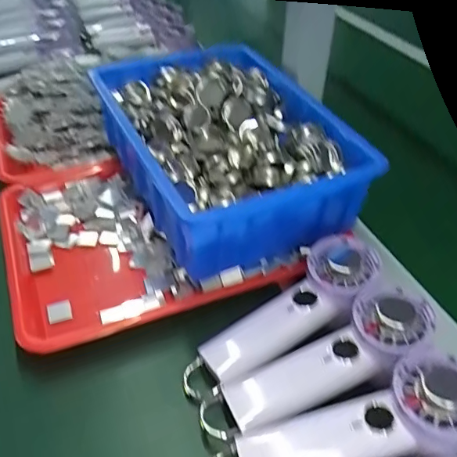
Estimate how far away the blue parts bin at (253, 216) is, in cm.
52.8
